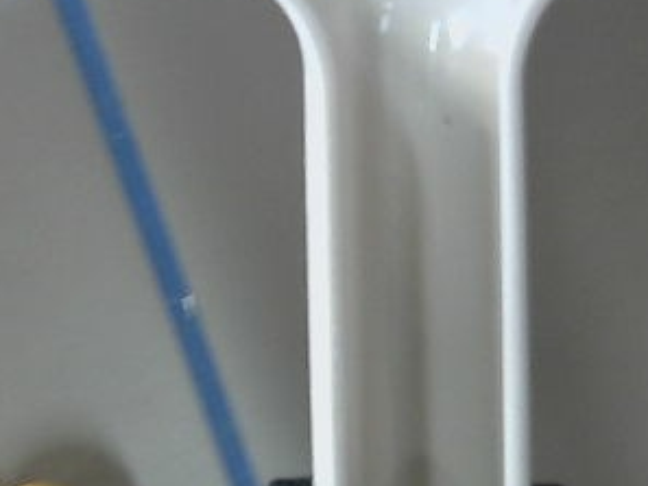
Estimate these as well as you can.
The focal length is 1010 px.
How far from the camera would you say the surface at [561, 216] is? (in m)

0.323m.

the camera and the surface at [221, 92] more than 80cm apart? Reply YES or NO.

NO.

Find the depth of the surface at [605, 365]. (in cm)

32.4cm.

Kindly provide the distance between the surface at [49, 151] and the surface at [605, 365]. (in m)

0.193m.

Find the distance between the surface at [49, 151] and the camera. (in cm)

33.2cm.

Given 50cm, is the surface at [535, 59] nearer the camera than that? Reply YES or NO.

YES.

